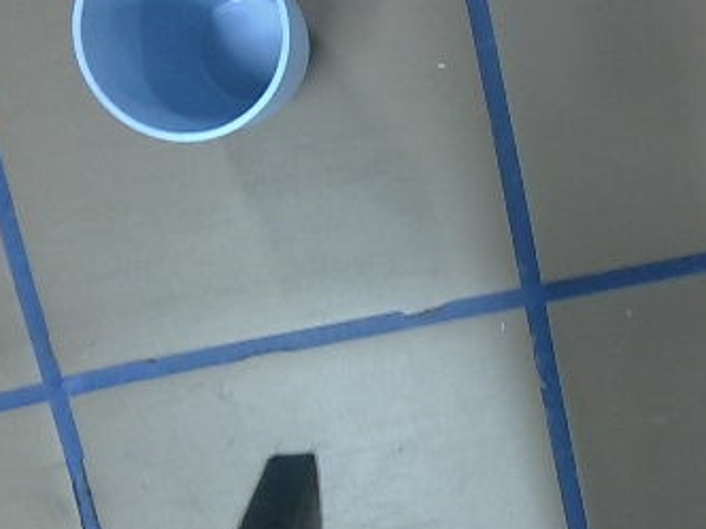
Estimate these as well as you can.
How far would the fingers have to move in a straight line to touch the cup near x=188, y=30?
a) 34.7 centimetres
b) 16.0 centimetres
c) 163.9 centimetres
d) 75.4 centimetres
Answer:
a
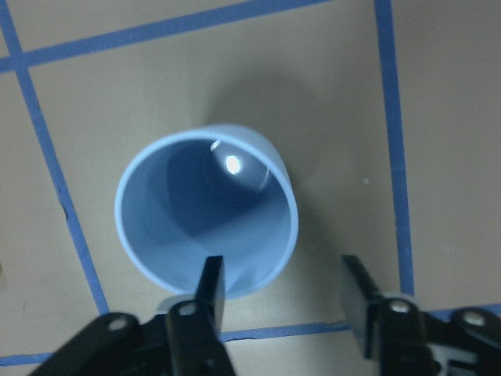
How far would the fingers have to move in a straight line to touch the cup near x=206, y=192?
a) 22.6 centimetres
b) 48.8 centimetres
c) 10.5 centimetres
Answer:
c
